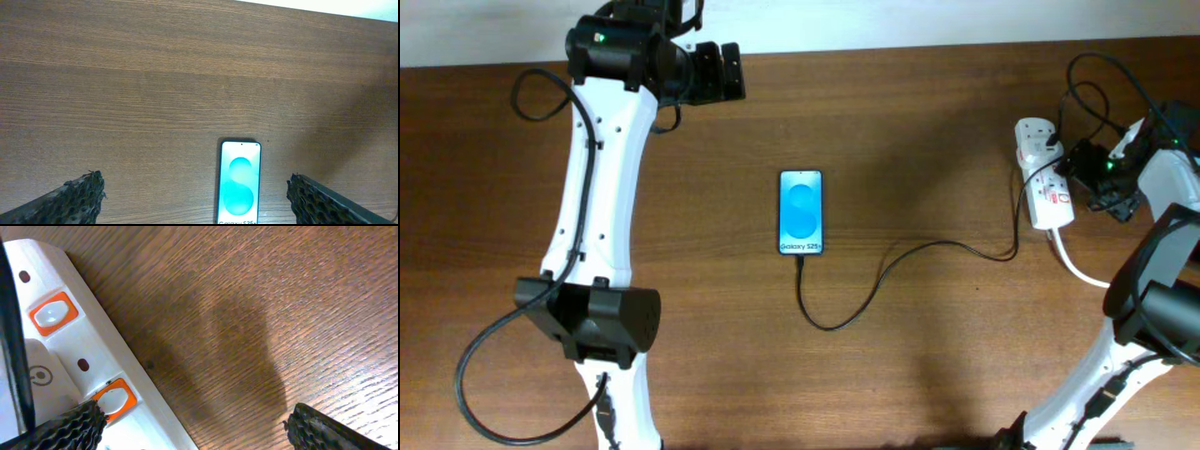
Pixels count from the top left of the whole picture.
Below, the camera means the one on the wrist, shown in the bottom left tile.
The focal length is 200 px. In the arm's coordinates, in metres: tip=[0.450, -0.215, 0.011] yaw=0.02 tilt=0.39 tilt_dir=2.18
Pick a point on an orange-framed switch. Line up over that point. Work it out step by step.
Orange-framed switch: at (114, 400)
Spot straight below the gripper: (206, 393)
Gap right in the image: about -0.043 m
Gap up in the image: about 0.003 m
Image right, in the arm's axes = (cos(yaw), sin(yaw)) = (cos(0.02), sin(0.02)) = (1.000, 0.020)
Image up, in the arm's axes = (-sin(yaw), cos(yaw)) = (-0.020, 1.000)
Move = gap right * image right + gap up * image up = -0.043 * (1.000, 0.020) + 0.003 * (-0.020, 1.000) = (-0.043, 0.002) m
New position = tip + move = (0.450, -0.215) + (-0.043, 0.002) = (0.407, -0.213) m
Length of the move = sqrt((-0.043)^2 + 0.002^2) = 0.043 m
Lined up before moving (within 0.02 m)? 0.043 >= 0.02, so no
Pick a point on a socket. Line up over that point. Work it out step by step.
Socket: at (68, 356)
Spot straight below the gripper: (206, 393)
Gap right in the image: about -0.067 m
Gap up in the image: about 0.024 m
Image right, in the arm's axes = (cos(yaw), sin(yaw)) = (cos(0.02), sin(0.02)) = (1.000, 0.020)
Image up, in the arm's axes = (-sin(yaw), cos(yaw)) = (-0.020, 1.000)
Move = gap right * image right + gap up * image up = -0.067 * (1.000, 0.020) + 0.024 * (-0.020, 1.000) = (-0.067, 0.023) m
New position = tip + move = (0.450, -0.215) + (-0.067, 0.023) = (0.383, -0.192) m
Length of the move = sqrt((-0.067)^2 + 0.023^2) = 0.071 m
Lined up before moving (within 0.02 m)? 0.071 >= 0.02, so no
